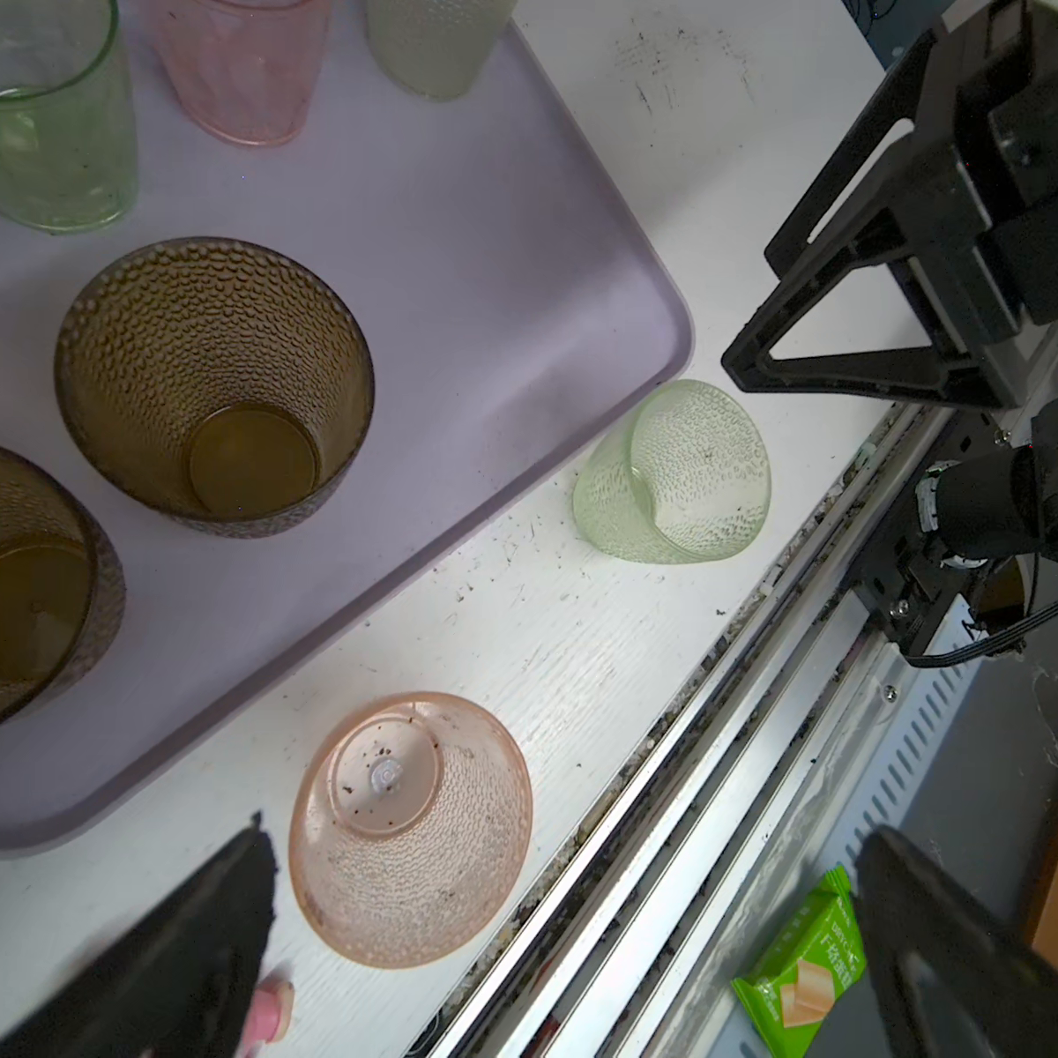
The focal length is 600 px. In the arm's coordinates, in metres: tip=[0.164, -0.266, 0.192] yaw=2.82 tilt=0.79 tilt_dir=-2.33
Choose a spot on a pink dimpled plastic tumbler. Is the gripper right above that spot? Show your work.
Pink dimpled plastic tumbler: pixel (241, 53)
Where the gripper would land: (389, 740)
Offset right in the image ≈ -0.078 m
Offset up in the image ≈ 0.234 m
Image right, in the arm's axes = (cos(yaw), sin(yaw)) = (cos(2.82), sin(2.82)) = (-0.949, 0.316)
Image up, in the arm's axes = (-sin(yaw), cos(yaw)) = (-0.316, -0.949)
Move = offset right * image right + offset up * image up = -0.078 * (-0.949, 0.316) + 0.234 * (-0.316, -0.949) = (0.000, -0.247) m
New position = tip + move = (0.164, -0.266) + (0.000, -0.247) = (0.164, -0.513) m
Length of the move = sqrt(0.000^2 + (-0.247)^2) = 0.247 m
Lined up (within 0.02 m)? 0.247 >= 0.02, so no
